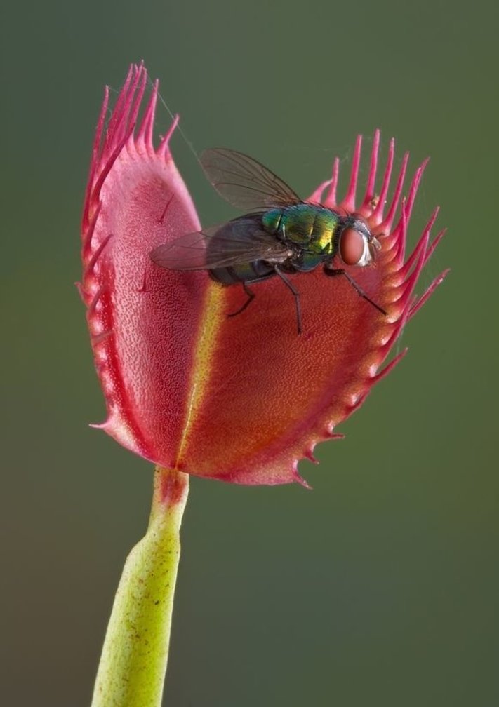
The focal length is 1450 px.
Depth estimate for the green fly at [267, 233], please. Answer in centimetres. Approximately 7.0 centimeters.
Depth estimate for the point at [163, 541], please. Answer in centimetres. Approximately 6.4 centimeters.
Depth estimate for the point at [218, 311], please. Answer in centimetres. Approximately 6.8 centimeters.
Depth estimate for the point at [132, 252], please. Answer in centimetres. Approximately 6.5 centimeters.
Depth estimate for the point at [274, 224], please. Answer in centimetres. Approximately 7.0 centimeters.
